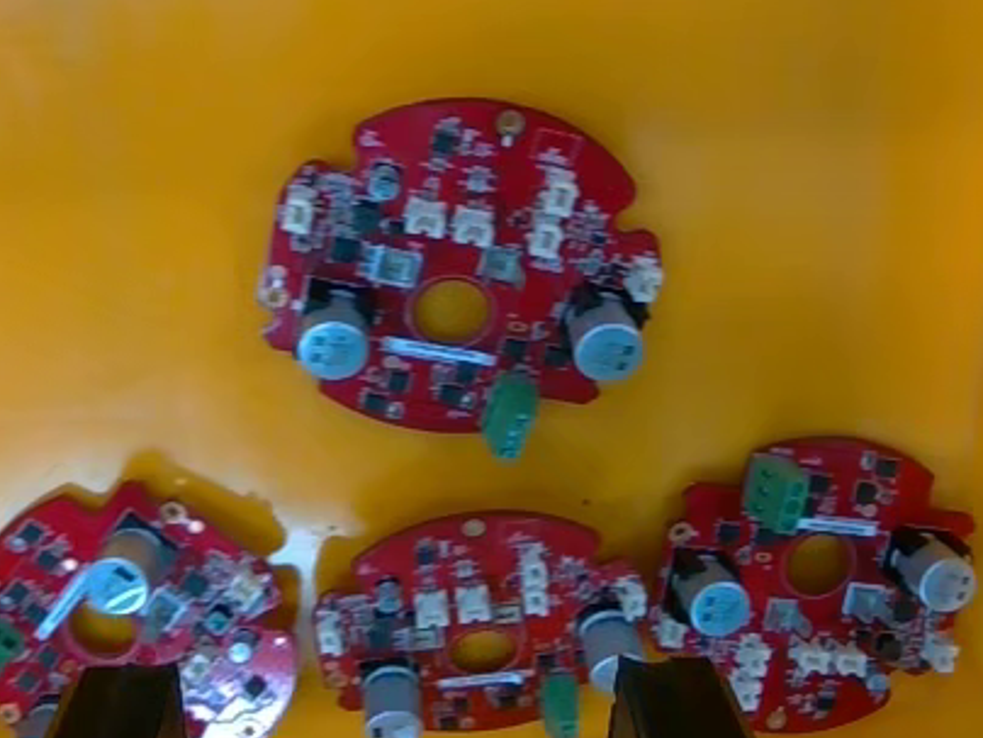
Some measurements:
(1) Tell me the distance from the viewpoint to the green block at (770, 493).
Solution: The depth of the green block at (770, 493) is 0.249 metres.
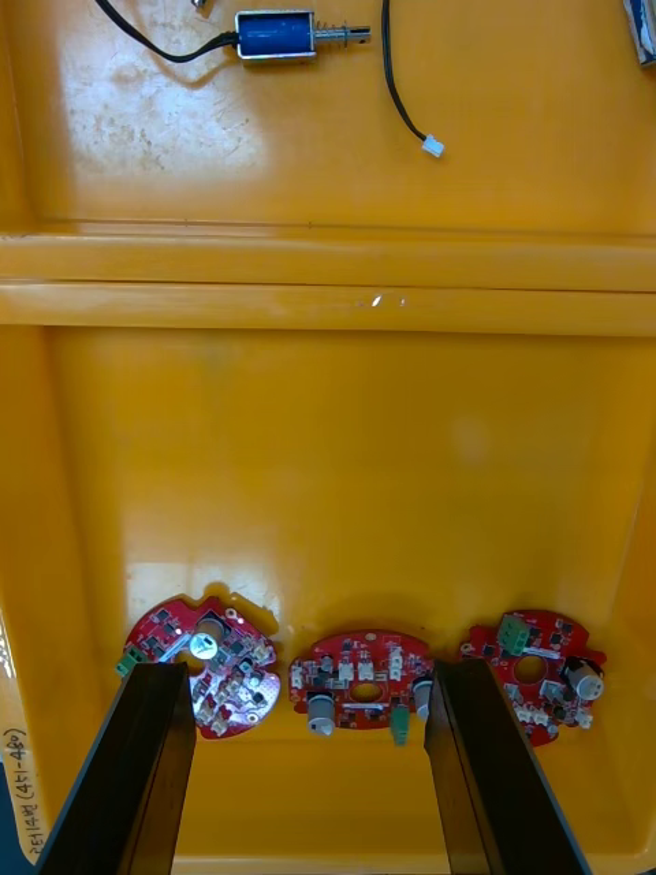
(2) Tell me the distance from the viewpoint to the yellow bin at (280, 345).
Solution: The depth of the yellow bin at (280, 345) is 0.253 metres.
